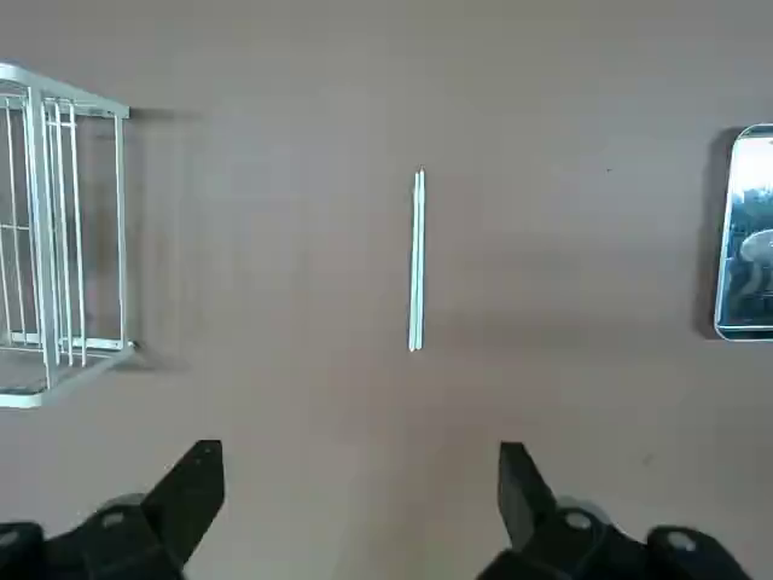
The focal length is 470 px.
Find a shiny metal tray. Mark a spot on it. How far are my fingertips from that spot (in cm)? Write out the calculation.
Where the fingertips would meet: pixel (363, 448), depth ≈ 15.6 cm
Shiny metal tray: pixel (744, 280), depth ≈ 58.8 cm
Forward = object depth − fingertip depth = 58.8 − 15.6 = 43.2 cm
Right of the fingertips ≈ 45.9 cm
Down from the fingertips ≈ -7.1 cm
Distance = √(forward² + right² + down²) = √(43.2² + 45.9² + (-7.1)²) = 63.4 cm
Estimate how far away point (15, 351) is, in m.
0.626
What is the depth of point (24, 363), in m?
0.620
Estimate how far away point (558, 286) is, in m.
0.602
